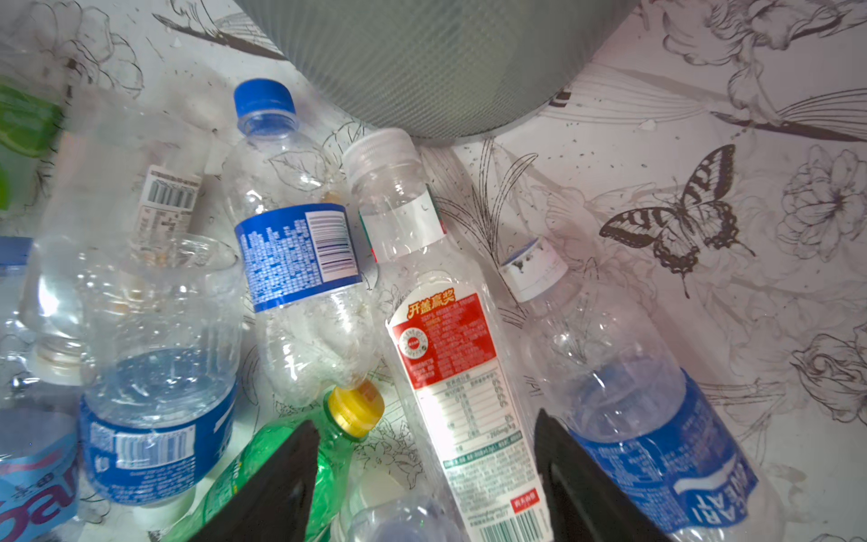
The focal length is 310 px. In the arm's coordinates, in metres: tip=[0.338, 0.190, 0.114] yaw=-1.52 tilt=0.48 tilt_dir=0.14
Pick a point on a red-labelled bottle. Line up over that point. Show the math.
Red-labelled bottle: pixel (445, 357)
Going straight down, the gripper lands at: (431, 389)
Error right in the picture ≈ 0.007 m
Error up in the picture ≈ 0.013 m
Picture right, in the arm's axes = (cos(yaw), sin(yaw)) = (cos(-1.52), sin(-1.52)) = (0.051, -0.999)
Picture up, in the arm's axes = (-sin(yaw), cos(yaw)) = (0.999, 0.051)
Move = error right × picture right + error up × picture up = 0.007 × (0.051, -0.999) + 0.013 × (0.999, 0.051) = (0.013, -0.006) m
Goal = tip + move = (0.338, 0.190) + (0.013, -0.006) = (0.351, 0.184) m
Length of the move = √(0.013² + (-0.006)²) = 0.014 m
Already lined up (within 0.02 m)? 0.014 < 0.02, so yes
